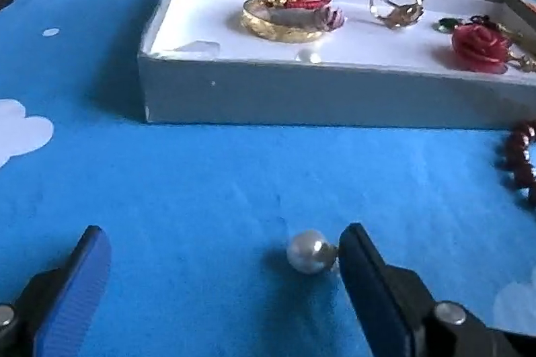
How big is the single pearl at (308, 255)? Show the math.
True size: about 1.3 cm
Endpoints: (296, 270), (324, 237)
Apparent size = sqrt((324 - 296)^2 + (270 - 237)^2) = 43 px
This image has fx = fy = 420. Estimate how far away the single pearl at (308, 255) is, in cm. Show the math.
Depth = focal length * true size / apparent size = 420 * 1.3 / 43 = 12.7 cm
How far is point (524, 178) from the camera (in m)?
0.15
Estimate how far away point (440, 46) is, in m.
0.26
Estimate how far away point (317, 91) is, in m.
0.17
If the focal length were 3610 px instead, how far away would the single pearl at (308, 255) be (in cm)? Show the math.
Depth = focal length * true size / apparent size = 3610 * 1.3 / 43 = 109.1 cm
